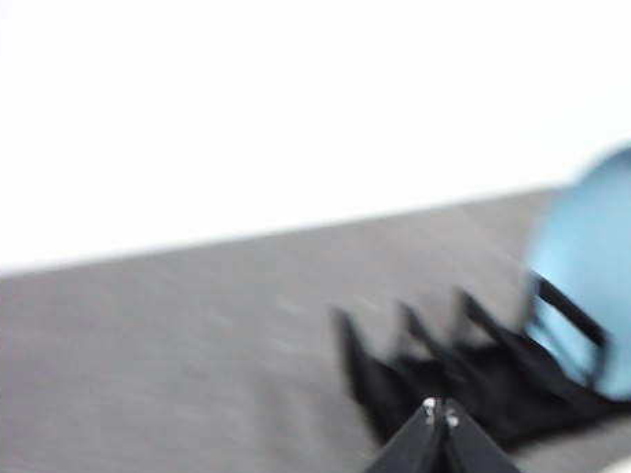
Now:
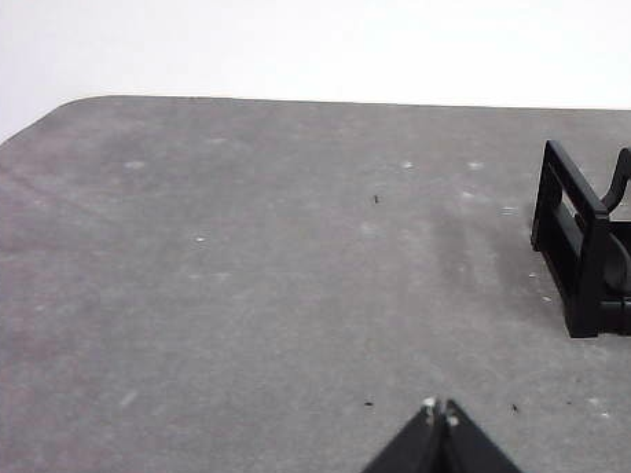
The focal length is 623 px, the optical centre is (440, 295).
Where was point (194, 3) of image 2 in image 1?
out of view
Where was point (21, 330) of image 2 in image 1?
out of view
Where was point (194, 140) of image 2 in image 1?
out of view
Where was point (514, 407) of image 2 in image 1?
out of view
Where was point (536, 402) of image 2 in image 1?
out of view
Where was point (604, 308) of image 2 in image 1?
hidden
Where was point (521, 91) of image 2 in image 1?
[320, 202]
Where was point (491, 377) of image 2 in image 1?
out of view
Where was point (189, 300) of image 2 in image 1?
out of view
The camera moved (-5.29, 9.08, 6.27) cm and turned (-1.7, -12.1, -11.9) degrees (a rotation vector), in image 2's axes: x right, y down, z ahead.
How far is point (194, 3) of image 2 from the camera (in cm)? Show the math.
In image 1: out of view, so can't triangulate
Depth by eye ≈ 68.1 cm
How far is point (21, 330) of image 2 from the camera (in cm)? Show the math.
In image 1: out of view, so can't triangulate
Depth by eye ≈ 33.7 cm
